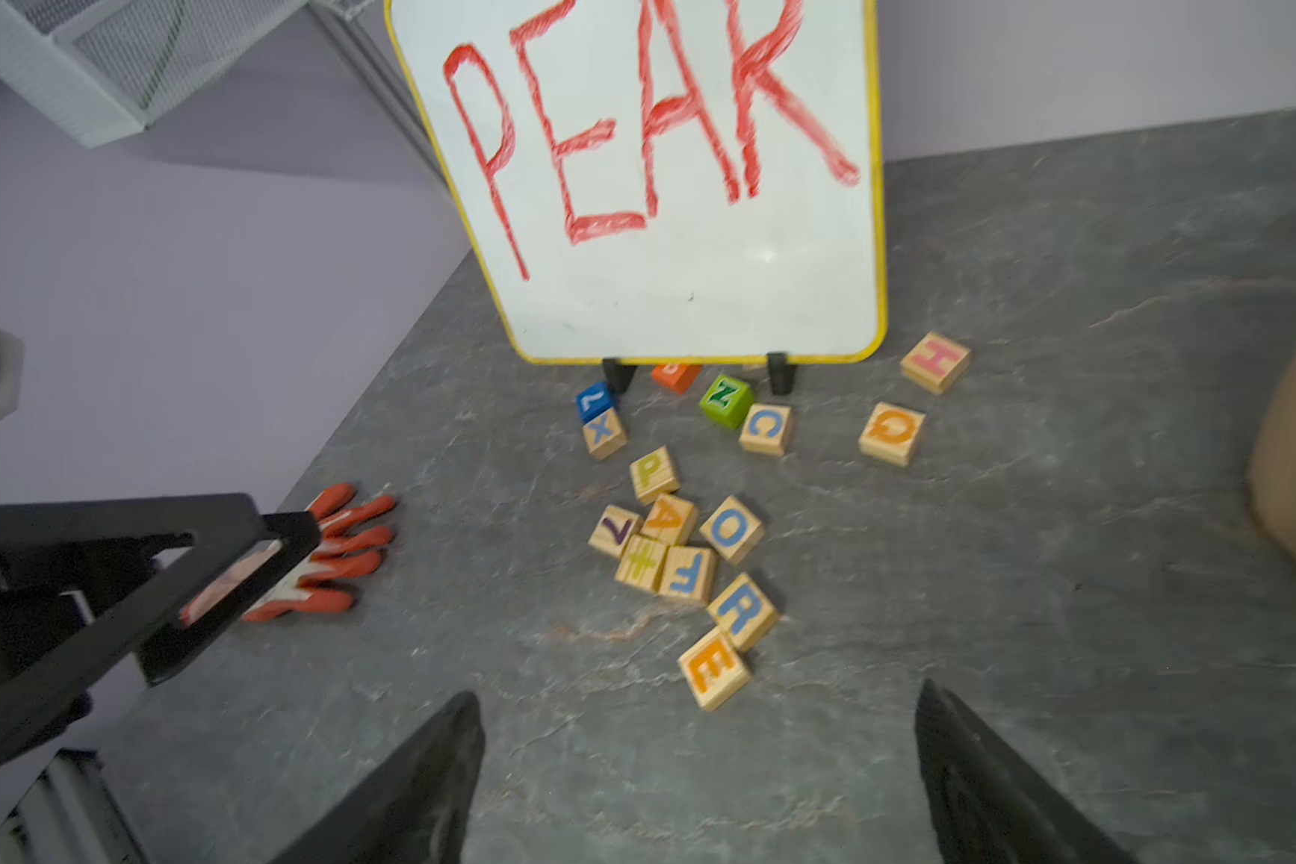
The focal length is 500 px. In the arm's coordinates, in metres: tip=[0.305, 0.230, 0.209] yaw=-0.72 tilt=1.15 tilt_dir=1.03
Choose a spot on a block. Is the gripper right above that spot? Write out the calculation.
Block: pixel (711, 664)
Where the gripper would land: (853, 802)
Offset right in the picture: about -0.065 m
Offset up in the picture: about 0.060 m
Picture right, in the arm's axes = (cos(yaw), sin(yaw)) = (cos(-0.72), sin(-0.72)) = (0.752, -0.659)
Picture up, in the arm's axes = (-sin(yaw), cos(yaw)) = (0.659, 0.752)
Move = offset right * picture right + offset up * picture up = -0.065 * (0.752, -0.659) + 0.060 * (0.659, 0.752) = (-0.009, 0.088) m
Target = tip + move = (0.305, 0.230) + (-0.009, 0.088) = (0.296, 0.318) m
Distance to move = sqrt((-0.009)^2 + 0.088^2) = 0.088 m
Lined up (within 0.02 m)? 0.088 >= 0.02, so no
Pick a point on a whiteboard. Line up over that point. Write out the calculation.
Whiteboard: pixel (666, 181)
Where the gripper would land: (853, 802)
Offset right in the picture: about -0.045 m
Offset up in the picture: about 0.312 m
Picture right, in the arm's axes = (cos(yaw), sin(yaw)) = (cos(-0.72), sin(-0.72)) = (0.752, -0.659)
Picture up, in the arm's axes = (-sin(yaw), cos(yaw)) = (0.659, 0.752)
Move = offset right * picture right + offset up * picture up = -0.045 * (0.752, -0.659) + 0.312 * (0.659, 0.752) = (0.172, 0.264) m
Target = tip + move = (0.305, 0.230) + (0.172, 0.264) = (0.477, 0.494) m
Distance to move = sqrt(0.172^2 + 0.264^2) = 0.315 m
Already lined up (within 0.02 m)? 0.315 >= 0.02, so no
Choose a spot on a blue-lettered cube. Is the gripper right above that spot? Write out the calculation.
Blue-lettered cube: pixel (597, 399)
Where the gripper would land: (853, 802)
Offset right in the picture: about -0.162 m
Offset up in the picture: about 0.267 m
Picture right, in the arm's axes = (cos(yaw), sin(yaw)) = (cos(-0.72), sin(-0.72)) = (0.752, -0.659)
Picture up, in the arm's axes = (-sin(yaw), cos(yaw)) = (0.659, 0.752)
Move = offset right * picture right + offset up * picture up = -0.162 * (0.752, -0.659) + 0.267 * (0.659, 0.752) = (0.054, 0.308) m
Target = tip + move = (0.305, 0.230) + (0.054, 0.308) = (0.359, 0.538) m
Distance to move = sqrt(0.054^2 + 0.308^2) = 0.313 m
Lined up (within 0.02 m)? 0.313 >= 0.02, so no
